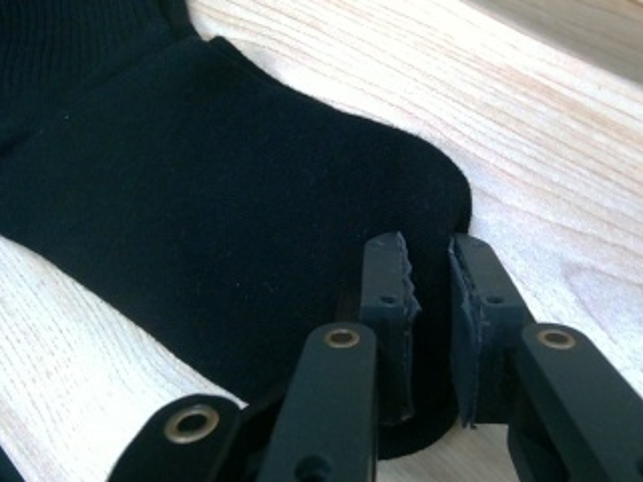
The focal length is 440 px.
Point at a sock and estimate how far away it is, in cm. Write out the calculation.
Position in the image: (191, 185)
Opposite edges: (145, 328), (284, 86)
Apparent size = √((284 − 145)² + (328 − 86)²) = 279 px
True size ≈ 8.0 cm
Depth = focal length × true size / apparent size = 440 × 8.0 / 279 = 12.6 cm
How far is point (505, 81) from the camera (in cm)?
13.2
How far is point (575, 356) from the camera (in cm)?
5.9
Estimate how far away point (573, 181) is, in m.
0.119
